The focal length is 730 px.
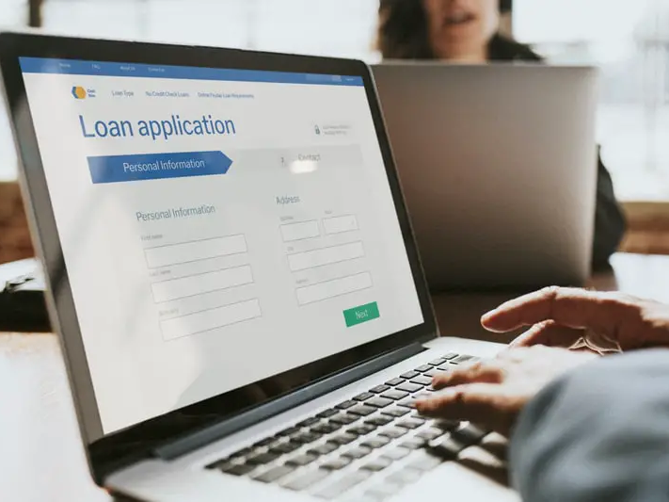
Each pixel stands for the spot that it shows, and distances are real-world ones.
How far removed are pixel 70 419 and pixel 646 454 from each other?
432mm

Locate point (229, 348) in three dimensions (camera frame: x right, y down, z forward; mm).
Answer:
(-83, 76, 566)

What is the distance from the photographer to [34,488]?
464 millimetres

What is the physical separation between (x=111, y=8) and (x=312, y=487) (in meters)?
2.94

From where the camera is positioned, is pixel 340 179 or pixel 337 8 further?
pixel 337 8

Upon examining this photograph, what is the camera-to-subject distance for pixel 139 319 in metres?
0.51

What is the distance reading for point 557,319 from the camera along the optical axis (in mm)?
719

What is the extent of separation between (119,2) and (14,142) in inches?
108

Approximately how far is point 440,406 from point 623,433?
176 millimetres

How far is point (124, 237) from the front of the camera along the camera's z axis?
0.52 m

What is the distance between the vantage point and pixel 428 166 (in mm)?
989

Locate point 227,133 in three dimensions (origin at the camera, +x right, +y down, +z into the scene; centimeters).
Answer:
(-9, -10, 64)

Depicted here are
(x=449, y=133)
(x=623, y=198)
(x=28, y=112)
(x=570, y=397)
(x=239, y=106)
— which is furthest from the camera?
(x=623, y=198)

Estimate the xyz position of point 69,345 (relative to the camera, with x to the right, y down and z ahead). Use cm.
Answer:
(-17, 6, 47)

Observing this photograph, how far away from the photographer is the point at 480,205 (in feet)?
3.30

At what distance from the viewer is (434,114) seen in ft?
3.20

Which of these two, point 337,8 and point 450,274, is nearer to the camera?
point 450,274

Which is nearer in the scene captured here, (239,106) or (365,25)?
(239,106)

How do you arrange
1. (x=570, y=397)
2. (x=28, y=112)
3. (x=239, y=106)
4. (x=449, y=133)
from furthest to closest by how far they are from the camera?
(x=449, y=133) → (x=239, y=106) → (x=28, y=112) → (x=570, y=397)

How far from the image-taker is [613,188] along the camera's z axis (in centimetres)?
148

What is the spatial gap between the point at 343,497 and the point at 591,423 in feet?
0.47

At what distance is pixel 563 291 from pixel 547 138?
342mm

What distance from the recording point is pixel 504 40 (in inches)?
79.2
